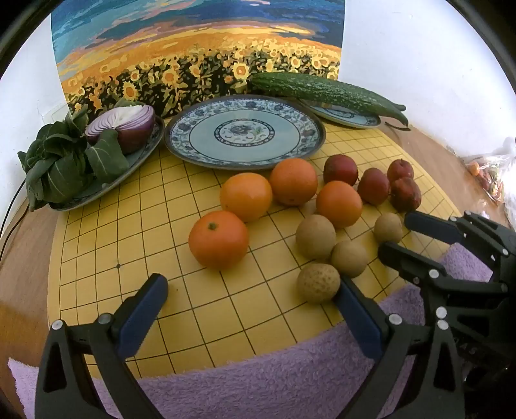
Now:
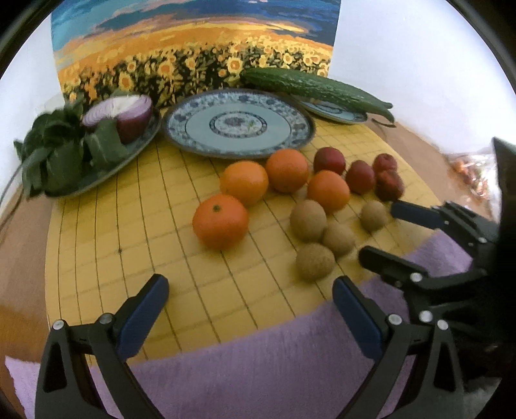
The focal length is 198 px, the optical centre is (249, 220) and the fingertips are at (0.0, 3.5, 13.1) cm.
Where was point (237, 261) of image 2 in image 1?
[236, 281]
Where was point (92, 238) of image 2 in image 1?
[93, 250]
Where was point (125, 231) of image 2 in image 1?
[124, 244]
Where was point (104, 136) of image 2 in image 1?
[104, 148]
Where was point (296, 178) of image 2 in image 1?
[303, 190]
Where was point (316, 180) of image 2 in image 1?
[325, 192]
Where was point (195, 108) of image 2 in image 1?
[201, 116]
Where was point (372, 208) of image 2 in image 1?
[386, 221]
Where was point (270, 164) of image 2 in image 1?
[274, 175]
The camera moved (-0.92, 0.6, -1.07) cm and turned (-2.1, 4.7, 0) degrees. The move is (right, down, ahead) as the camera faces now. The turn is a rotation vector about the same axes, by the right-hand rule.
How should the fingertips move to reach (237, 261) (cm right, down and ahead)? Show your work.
Match in image 1: (236, 281)
Lens distortion: small
Without the rotation = (236, 281) rotated by (2.1, -4.7, 0) degrees = (220, 274)
Shift in x = 220 - 237 = -17 px
Pixels from centre = 220 - 249 = -29 px
Depth = (focal length · move right - pixels from centre · move ahead) / shift = (198 · (-0.92) - (-29) · (-1.07)) / (-17) = (-182.16 - 31.03) / (-17) = -213.19 / (-17) = 12.5 cm
Right of the camera = (x - centre x) · depth / focal length = (237 - 249) · 12.5 / 198 = -0.8 cm
Down from the camera = (y - centre y) · depth / focal length = (261 - 220) · 12.5 / 198 = 2.6 cm
Offset = (right, down, depth) - fingertips = (-0.8, 2.6, 12.5) - (0.0, 3.5, 13.1) = (-0.8, -0.9, -0.6) cm
Between the fingers? yes
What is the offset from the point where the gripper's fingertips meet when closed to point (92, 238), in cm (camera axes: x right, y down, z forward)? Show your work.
Match in image 1: (93, 250)
Lens distortion: too large to triangulate
Depth ≈ 12.3 cm
Right of the camera ≈ -12.8 cm
Down from the camera ≈ 1.5 cm
Offset = (right, down, depth) - fingertips = (-12.8, 1.5, 12.3) - (0.0, 3.5, 13.1) = (-12.8, -2.0, -0.8) cm
Between the fingers? no
